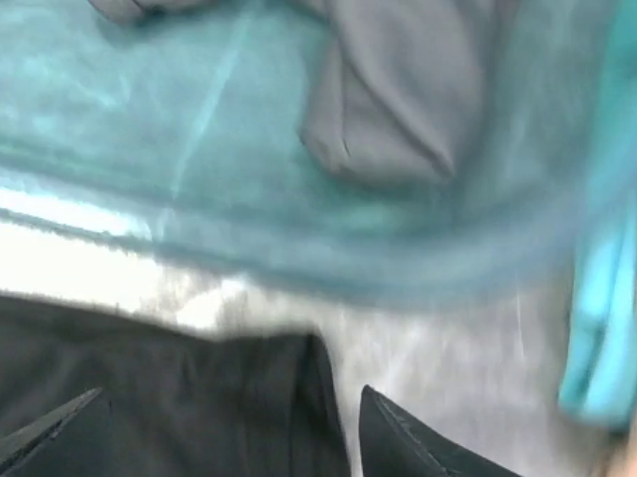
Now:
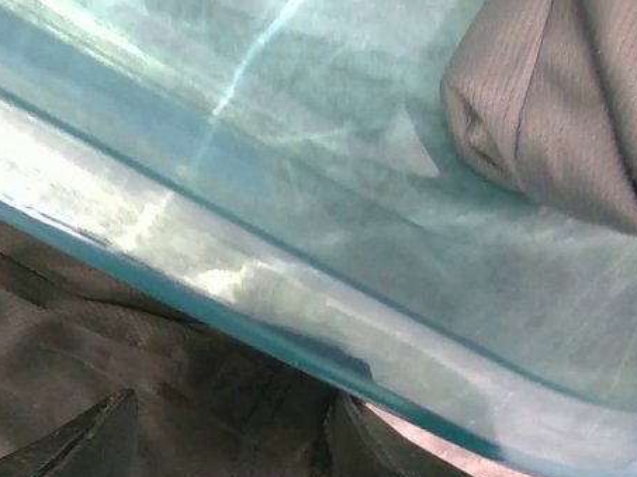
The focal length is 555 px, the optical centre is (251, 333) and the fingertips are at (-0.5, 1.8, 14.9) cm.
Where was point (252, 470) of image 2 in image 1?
[264, 447]
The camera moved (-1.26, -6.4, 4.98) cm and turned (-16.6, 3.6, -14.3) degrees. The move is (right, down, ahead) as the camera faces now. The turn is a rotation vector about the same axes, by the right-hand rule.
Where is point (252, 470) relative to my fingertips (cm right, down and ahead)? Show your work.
Same point in image 1: (264, 447)
Lens distortion: small
With the camera's turn undone = (264, 447) rotated by (16.6, -3.6, 14.3) degrees = (221, 282)
Parallax in y = 282 - 470 = -188 px
Pixels from centre = 282 - 333 = -51 px
Depth = (focal length × move down - pixels from centre × move ahead) / parallax = (555 × (-6.4) - (-51) × 4.98) / (-188) = (-3552 - (-253.98)) / (-188) = -3298.02 / (-188) = 17.5 cm
Right of the camera = (x - centre x) × depth / focal length = (252 - 251) × 17.5 / 555 = 0.0 cm
Down from the camera = (y - centre y) × depth / focal length = (470 - 333) × 17.5 / 555 = 4.3 cm
Offset = (right, down, depth) - fingertips = (0.0, 4.3, 17.5) - (-0.5, 1.8, 14.9) = (0.5, 2.5, 2.6) cm
Is that point where the fingertips would close? no
